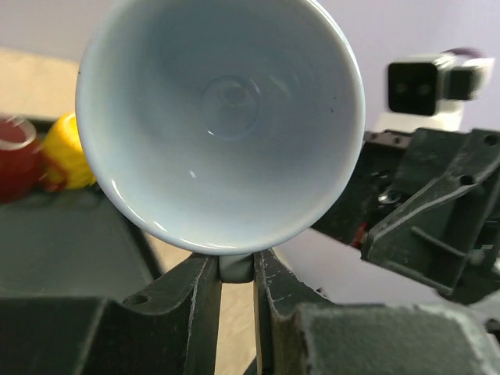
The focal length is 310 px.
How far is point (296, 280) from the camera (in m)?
0.089
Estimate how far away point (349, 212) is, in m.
0.230
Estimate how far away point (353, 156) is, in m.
0.103
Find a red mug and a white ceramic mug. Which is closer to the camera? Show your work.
Red mug: pixel (23, 159), depth ≈ 37.1 cm
White ceramic mug: pixel (221, 107), depth ≈ 13.1 cm
Depths: 13.1 < 37.1
Answer: white ceramic mug
